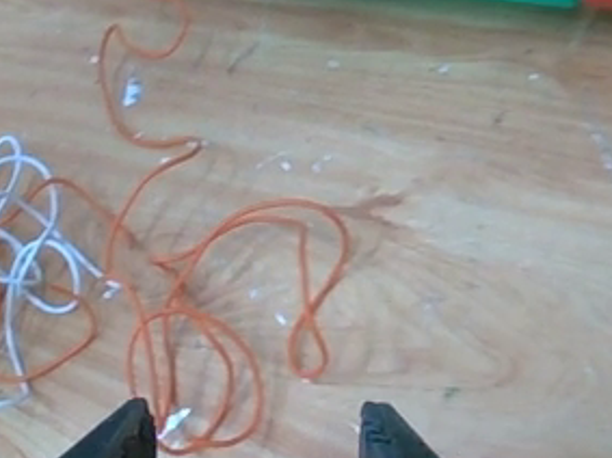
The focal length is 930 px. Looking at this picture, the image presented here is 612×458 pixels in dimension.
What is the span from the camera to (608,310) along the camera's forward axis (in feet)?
0.810

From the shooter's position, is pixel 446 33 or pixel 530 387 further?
pixel 446 33

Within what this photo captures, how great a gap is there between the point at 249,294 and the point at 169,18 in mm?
130

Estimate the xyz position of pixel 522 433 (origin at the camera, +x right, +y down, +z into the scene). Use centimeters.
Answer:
(5.7, 5.4, 24.0)

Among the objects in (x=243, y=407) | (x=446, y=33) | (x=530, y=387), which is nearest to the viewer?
(x=530, y=387)

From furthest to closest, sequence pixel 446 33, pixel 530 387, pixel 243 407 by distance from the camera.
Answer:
pixel 446 33, pixel 243 407, pixel 530 387

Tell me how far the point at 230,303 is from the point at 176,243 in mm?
34

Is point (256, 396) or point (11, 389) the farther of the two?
point (11, 389)

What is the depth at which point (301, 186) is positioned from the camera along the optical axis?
0.997ft

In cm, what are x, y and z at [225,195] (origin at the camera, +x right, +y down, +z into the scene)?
(-2.7, -1.1, 31.4)

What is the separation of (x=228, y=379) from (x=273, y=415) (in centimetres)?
1.9

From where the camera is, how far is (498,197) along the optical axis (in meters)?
0.275

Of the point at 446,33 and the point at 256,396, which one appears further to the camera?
the point at 446,33

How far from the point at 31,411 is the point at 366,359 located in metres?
0.117

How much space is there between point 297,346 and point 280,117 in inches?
3.34

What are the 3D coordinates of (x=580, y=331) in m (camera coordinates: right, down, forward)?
(0.073, 0.028, 0.247)

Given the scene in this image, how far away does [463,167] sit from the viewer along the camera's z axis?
11.18 inches

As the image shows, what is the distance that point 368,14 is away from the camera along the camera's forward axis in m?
0.327

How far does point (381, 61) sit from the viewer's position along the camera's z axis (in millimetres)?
315

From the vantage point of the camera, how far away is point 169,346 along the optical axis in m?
0.295

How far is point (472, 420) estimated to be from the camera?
24.7 cm

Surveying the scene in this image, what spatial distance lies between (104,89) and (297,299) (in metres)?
0.128

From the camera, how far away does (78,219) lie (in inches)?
13.19
